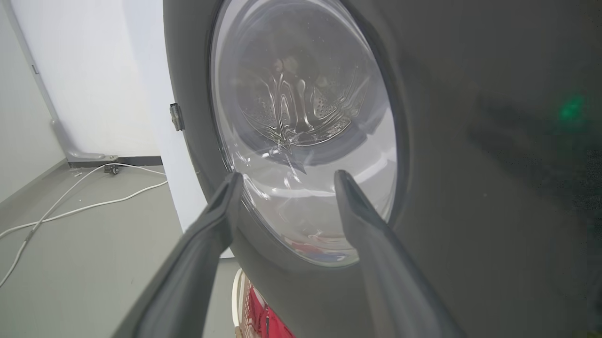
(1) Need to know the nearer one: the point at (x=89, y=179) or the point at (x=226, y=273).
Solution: The closer one is the point at (x=226, y=273).
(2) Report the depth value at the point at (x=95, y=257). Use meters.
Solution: Roughly 0.668 m from the viewpoint.
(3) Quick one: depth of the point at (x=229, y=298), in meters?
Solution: I'd estimate 0.567 m.
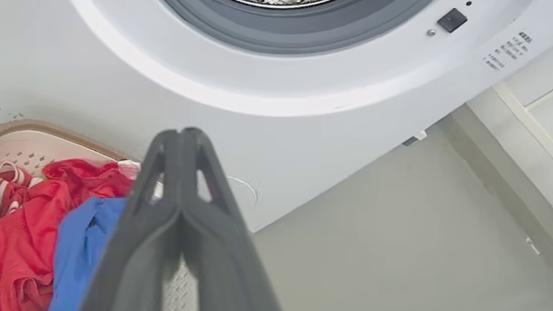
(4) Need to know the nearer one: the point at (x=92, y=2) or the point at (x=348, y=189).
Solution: The closer one is the point at (x=92, y=2).
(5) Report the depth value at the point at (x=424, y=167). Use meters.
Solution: Roughly 1.512 m from the viewpoint.
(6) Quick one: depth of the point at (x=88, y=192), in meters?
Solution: I'd estimate 0.514 m.
